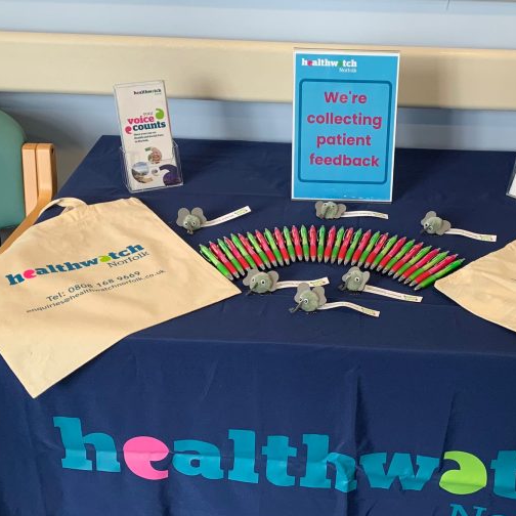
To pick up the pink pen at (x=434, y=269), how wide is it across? Around 12 mm
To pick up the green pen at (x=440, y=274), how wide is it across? Around 11 mm
